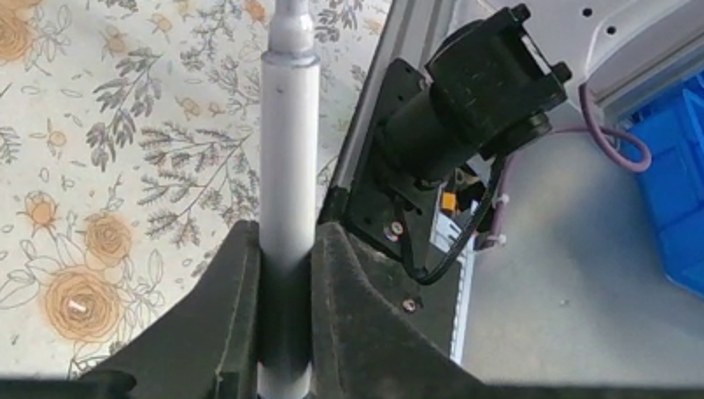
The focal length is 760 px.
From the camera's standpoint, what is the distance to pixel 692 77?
0.864m

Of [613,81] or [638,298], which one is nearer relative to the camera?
[638,298]

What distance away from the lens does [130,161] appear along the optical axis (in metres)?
0.440

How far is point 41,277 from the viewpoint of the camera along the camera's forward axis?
1.221 ft

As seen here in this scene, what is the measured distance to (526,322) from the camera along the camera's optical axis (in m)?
0.606

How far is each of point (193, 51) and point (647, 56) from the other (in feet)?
1.731

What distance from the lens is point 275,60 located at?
10.9 cm

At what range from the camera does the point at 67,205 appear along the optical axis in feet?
1.310

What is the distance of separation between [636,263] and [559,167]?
12.0 cm

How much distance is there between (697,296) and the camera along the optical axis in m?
0.813

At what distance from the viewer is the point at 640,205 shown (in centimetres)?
83.2

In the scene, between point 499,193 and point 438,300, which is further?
point 499,193

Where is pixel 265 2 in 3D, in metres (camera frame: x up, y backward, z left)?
(0.159, -0.592, 0.070)

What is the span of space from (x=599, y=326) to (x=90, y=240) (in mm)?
452

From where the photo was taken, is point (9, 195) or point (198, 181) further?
point (198, 181)

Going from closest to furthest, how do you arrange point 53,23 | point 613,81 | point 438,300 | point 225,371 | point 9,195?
point 225,371
point 9,195
point 53,23
point 438,300
point 613,81

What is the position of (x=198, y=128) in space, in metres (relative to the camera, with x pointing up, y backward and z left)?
(0.047, -0.485, 0.101)

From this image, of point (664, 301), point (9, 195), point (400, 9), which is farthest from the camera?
point (664, 301)

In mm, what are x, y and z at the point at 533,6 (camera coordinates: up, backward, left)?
(126, -487, -116)

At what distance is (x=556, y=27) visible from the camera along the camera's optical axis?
0.483 meters

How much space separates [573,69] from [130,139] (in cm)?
28.0

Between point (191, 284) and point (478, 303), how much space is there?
242 mm

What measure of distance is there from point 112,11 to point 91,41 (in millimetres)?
34
